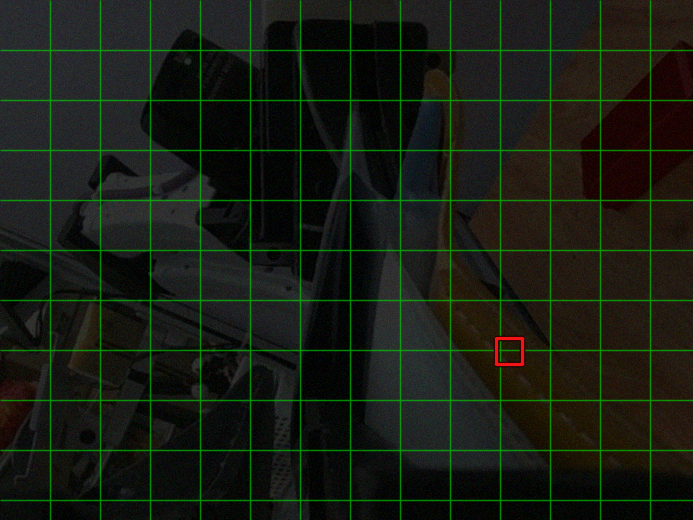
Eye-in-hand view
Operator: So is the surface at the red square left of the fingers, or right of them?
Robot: Right
